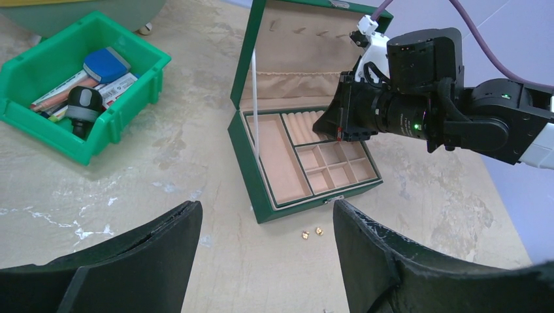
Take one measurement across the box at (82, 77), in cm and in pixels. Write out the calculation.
True size: about 18.5 cm
Endpoints: (43, 141), (116, 24)
Size in pixels = sqrt((116 - 43)^2 + (141 - 24)^2) = 138 px
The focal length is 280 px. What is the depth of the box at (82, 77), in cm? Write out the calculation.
Depth = focal length * true size / size in pixels = 280 * 18.5 / 138 = 37.5 cm
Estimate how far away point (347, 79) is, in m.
0.382
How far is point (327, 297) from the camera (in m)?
0.426
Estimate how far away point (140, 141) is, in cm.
41.3
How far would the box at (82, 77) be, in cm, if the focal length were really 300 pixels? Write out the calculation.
Depth = focal length * true size / size in pixels = 300 * 18.5 / 138 = 40.2 cm
